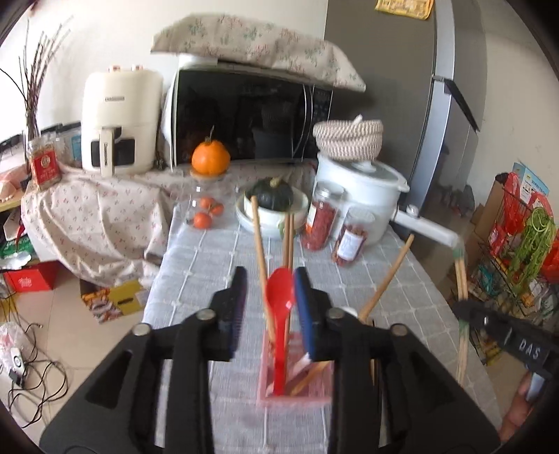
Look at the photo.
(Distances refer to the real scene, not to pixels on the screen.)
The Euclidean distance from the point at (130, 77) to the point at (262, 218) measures 47.1cm.
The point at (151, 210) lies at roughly 48.2cm from the camera.
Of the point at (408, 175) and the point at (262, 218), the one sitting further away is the point at (408, 175).
